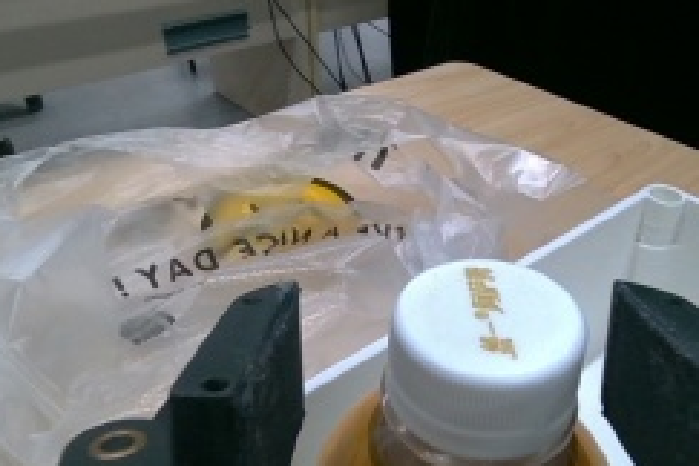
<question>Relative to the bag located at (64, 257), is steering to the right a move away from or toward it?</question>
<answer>Away from</answer>
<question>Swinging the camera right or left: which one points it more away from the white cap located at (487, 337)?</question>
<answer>Left</answer>
